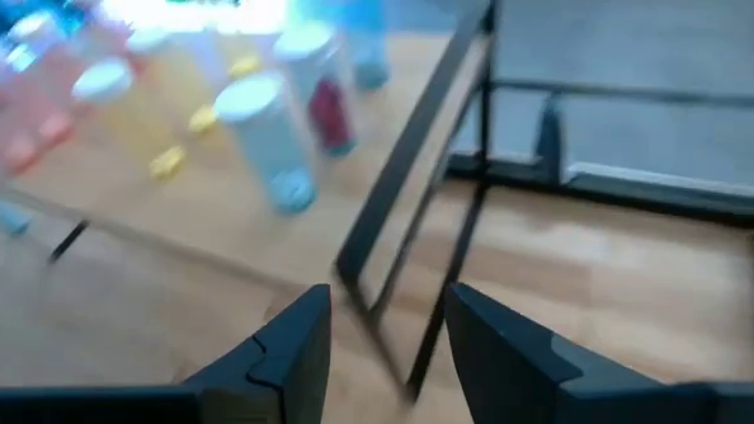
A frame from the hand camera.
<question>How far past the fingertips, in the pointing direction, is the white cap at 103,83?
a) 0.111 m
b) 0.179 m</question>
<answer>a</answer>
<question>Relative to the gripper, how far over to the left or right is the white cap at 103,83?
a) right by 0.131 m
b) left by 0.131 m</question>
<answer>b</answer>
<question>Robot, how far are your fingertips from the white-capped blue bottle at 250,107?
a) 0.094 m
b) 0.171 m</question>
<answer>a</answer>
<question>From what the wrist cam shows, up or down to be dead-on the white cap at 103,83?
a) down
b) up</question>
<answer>b</answer>
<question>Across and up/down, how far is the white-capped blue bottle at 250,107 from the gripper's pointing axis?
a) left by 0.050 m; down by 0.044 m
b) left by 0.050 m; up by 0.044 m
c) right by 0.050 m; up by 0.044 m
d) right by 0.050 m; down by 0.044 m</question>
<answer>b</answer>
